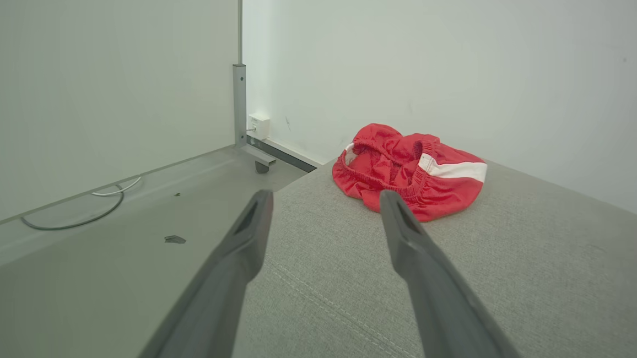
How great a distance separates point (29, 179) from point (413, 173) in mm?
817

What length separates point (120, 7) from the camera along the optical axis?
607 mm

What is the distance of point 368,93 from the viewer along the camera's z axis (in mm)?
825

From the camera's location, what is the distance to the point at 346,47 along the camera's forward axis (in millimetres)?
819

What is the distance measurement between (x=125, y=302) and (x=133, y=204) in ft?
1.223

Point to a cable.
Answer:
(82, 223)

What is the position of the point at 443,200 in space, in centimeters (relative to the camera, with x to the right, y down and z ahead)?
(15.9, 2.8, 34.0)

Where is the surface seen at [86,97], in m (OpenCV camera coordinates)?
(-0.548, -0.193, 0.615)

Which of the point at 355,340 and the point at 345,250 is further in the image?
the point at 345,250

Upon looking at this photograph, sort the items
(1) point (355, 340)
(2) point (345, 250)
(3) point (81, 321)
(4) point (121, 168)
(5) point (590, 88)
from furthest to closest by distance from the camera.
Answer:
(4) point (121, 168), (5) point (590, 88), (3) point (81, 321), (2) point (345, 250), (1) point (355, 340)

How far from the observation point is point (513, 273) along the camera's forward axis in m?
0.264

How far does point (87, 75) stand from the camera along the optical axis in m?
0.601

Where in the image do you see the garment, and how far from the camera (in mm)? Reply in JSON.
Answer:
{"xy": [410, 170], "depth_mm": 367}

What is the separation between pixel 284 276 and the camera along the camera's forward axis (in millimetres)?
269

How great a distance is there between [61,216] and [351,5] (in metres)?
1.011

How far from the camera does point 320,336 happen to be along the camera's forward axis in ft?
0.733

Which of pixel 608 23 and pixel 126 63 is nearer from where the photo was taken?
pixel 608 23

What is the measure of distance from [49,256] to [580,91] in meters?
1.262

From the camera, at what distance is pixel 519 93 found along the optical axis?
62.3cm
